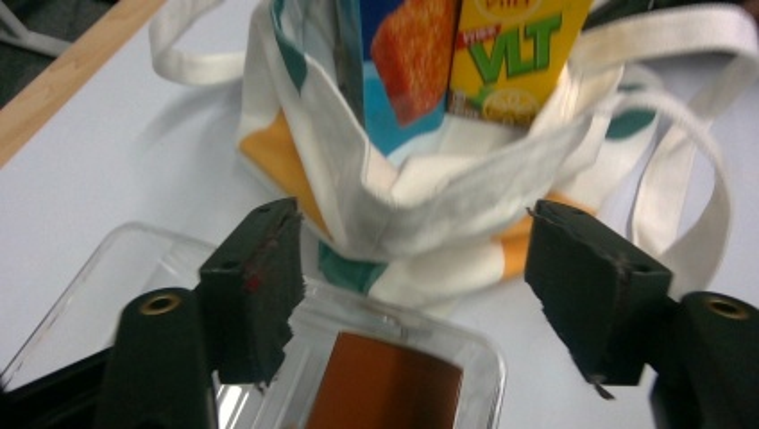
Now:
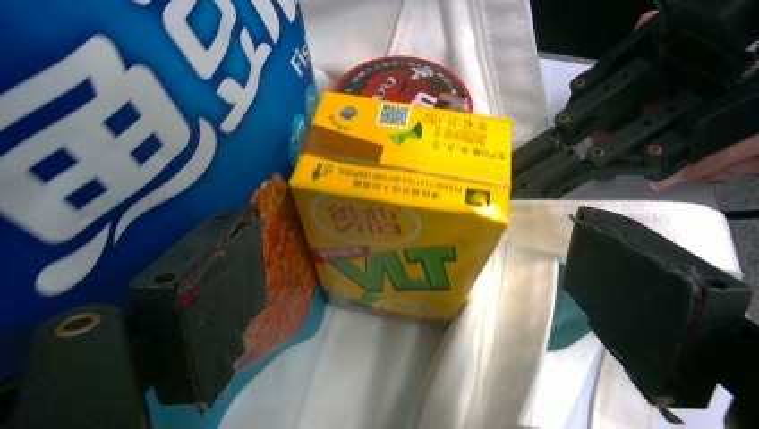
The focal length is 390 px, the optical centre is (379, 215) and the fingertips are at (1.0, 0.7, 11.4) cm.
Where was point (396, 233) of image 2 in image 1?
[524, 4]
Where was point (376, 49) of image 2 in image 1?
out of view
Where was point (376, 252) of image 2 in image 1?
[504, 31]
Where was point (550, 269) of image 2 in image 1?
[616, 73]
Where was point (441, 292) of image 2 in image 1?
[541, 72]
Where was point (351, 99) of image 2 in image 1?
out of view
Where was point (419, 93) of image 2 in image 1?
out of view
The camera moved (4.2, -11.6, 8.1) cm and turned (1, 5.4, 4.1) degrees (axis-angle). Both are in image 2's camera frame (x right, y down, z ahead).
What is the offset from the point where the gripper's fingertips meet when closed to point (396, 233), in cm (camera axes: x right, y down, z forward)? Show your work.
Match in image 1: (524, 4)
Lens distortion: small
Without the rotation = (524, 4) rotated by (-1, -5.4, -4.1) degrees = (468, 10)
Parallax in y = 10 - 233 = -223 px
Pixels from centre = 10 - 215 = -205 px
Depth = (focal length * move down - pixels from centre * move ahead) / parallax = (390 * (-11.6) - (-205) * 8.1) / (-223) = (-4524 - (-1660.5)) / (-223) = -2863.5 / (-223) = 12.8 cm
Right of the camera = (x - centre x) * depth / focal length = (396 - 379) * 12.8 / 390 = 0.6 cm
Down from the camera = (y - centre y) * depth / focal length = (233 - 215) * 12.8 / 390 = 0.6 cm
Offset = (right, down, depth) - fingertips = (0.6, 0.6, 12.8) - (1.0, 0.7, 11.4) = (-0.4, -0.1, 1.4) cm
Between the fingers? maybe
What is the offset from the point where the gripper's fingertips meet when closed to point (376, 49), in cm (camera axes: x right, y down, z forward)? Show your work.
Match in image 1: out of view, so can't triangulate
Depth by eye ~ 22.0 cm
Right of the camera = (x - centre x) * depth / focal length = (376 - 379) * 22.0 / 390 = -0.2 cm
Down from the camera = (y - centre y) * depth / focal length = (49 - 215) * 22.0 / 390 = -9.4 cm
Offset = (right, down, depth) - fingertips = (-0.2, -9.4, 22.0) - (1.0, 0.7, 11.4) = (-1.2, -10.1, 10.6) cm
Between the fingers? no
